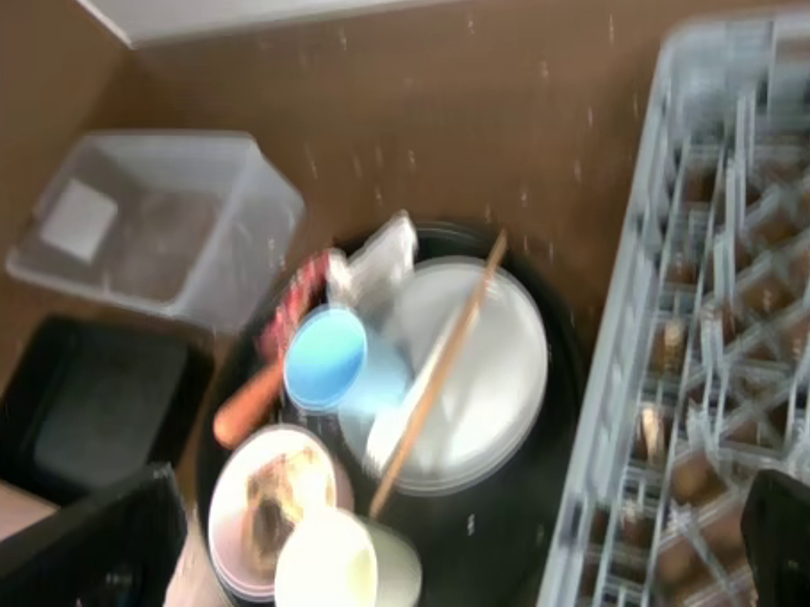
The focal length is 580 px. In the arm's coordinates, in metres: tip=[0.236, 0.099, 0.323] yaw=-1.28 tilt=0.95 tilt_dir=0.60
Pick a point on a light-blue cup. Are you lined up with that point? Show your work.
Light-blue cup: at (375, 374)
Where the gripper would land if lowered straight down: (655, 551)
Gap right in the picture ≈ -0.175 m
Gap up in the picture ≈ 0.118 m
Picture right, in the arm's axes = (cos(yaw), sin(yaw)) = (cos(-1.28), sin(-1.28)) = (0.287, -0.958)
Picture up, in the arm's axes = (-sin(yaw), cos(yaw)) = (0.958, 0.287)
Move = gap right × picture right + gap up × picture up = -0.175 × (0.287, -0.958) + 0.118 × (0.958, 0.287) = (0.063, 0.202) m
New position = tip + move = (0.236, 0.099) + (0.063, 0.202) = (0.299, 0.301) m
Length of the move = √(0.063² + 0.202²) = 0.212 m
Lined up (within 0.02 m)? 0.212 ≥ 0.02, so no
